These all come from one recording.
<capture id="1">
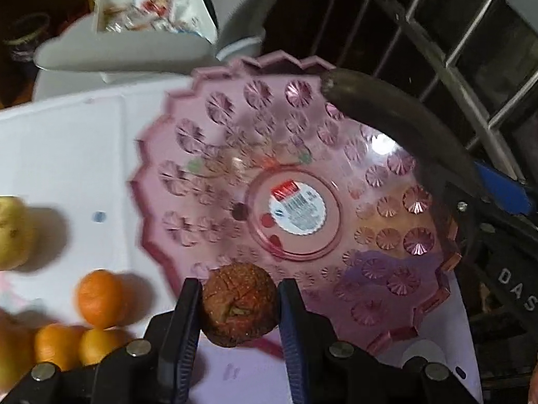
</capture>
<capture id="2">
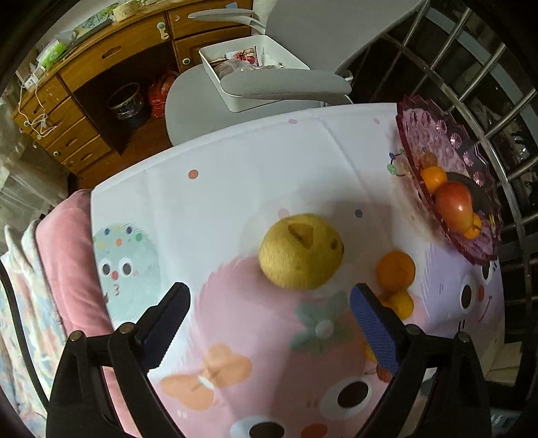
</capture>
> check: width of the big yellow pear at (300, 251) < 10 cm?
Yes
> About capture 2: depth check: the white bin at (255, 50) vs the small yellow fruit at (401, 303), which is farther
The white bin
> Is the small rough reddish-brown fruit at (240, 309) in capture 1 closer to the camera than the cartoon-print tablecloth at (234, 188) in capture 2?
Yes
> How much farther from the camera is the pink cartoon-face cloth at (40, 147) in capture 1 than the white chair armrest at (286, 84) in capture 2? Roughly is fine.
5 cm
